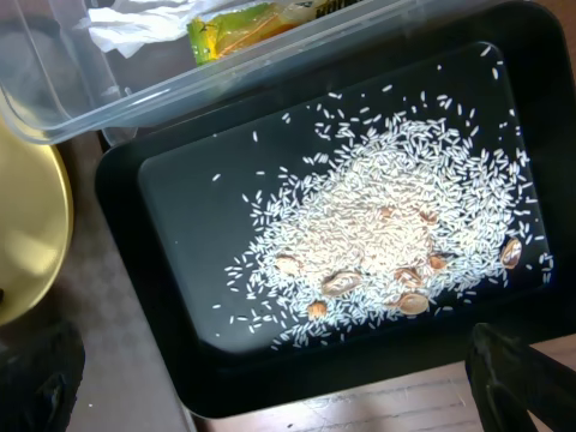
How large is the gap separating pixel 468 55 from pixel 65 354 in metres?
0.259

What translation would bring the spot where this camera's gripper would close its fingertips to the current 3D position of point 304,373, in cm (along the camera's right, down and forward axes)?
(1.6, 7.5, 17.6)

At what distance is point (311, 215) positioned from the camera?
0.864 feet

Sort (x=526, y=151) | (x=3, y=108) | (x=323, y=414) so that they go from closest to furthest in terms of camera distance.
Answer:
(x=3, y=108) → (x=526, y=151) → (x=323, y=414)

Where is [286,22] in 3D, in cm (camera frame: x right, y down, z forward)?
(-0.1, -11.1, 22.2)

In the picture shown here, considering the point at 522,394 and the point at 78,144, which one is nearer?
the point at 522,394

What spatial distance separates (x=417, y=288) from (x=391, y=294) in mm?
17

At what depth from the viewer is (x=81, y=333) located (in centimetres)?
28.9

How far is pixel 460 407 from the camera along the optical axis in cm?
28.9

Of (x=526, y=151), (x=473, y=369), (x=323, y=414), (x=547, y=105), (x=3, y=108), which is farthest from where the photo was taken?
(x=323, y=414)

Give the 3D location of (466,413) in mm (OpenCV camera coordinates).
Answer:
(130, 144, 289)

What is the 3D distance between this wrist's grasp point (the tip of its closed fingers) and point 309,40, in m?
0.118

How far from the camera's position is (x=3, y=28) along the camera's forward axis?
6.75 inches

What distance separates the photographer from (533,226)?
0.258 meters

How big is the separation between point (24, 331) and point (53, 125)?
0.683 ft

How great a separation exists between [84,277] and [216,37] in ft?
0.637

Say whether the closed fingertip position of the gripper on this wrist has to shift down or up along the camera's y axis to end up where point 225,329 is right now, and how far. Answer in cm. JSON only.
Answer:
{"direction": "down", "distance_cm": 4.9}

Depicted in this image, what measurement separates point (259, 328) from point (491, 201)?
17.9 centimetres

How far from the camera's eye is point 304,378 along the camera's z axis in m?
0.266

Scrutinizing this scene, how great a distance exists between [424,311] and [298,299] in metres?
0.087

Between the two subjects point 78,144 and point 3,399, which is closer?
point 3,399

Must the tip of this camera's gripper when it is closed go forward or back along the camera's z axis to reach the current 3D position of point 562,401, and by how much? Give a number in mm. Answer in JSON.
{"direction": "back", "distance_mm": 27}

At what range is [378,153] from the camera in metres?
0.254

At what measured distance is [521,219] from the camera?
258mm

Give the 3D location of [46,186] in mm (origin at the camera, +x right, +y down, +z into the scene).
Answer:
(-171, -21, 267)

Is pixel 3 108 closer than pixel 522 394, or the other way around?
pixel 522 394

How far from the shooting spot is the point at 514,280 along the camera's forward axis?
0.266m
